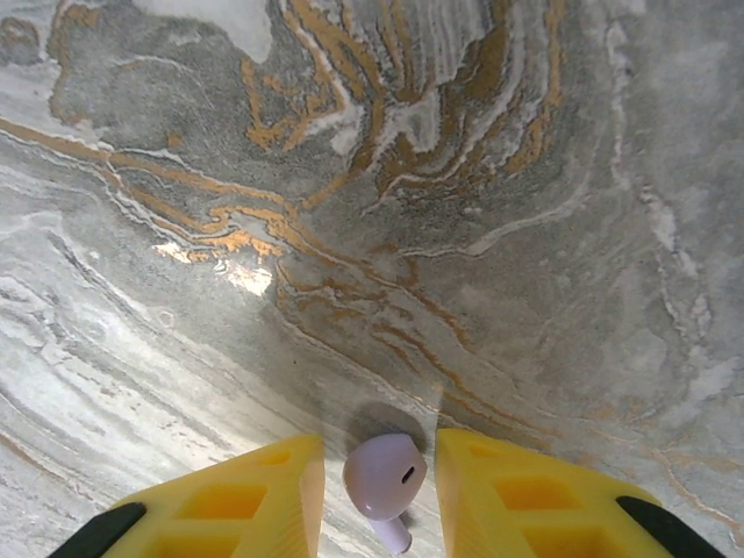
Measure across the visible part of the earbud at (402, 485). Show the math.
Physical span ~ 1.5 cm
Edges: (362, 512), (426, 470)
Span in pixels = sqrt((426 - 362)**2 + (512 - 470)**2) = 77 px
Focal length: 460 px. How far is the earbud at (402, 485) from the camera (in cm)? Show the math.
Distance from the camera = focal length * physical span / span in pixels = 460 * 1.5 / 77 = 9.0 cm
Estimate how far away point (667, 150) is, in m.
0.066
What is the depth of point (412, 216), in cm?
7.4
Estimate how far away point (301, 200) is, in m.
0.075
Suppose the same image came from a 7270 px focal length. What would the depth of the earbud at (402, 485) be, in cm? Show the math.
Distance from the camera = focal length * physical span / span in pixels = 7270 * 1.5 / 77 = 141.6 cm
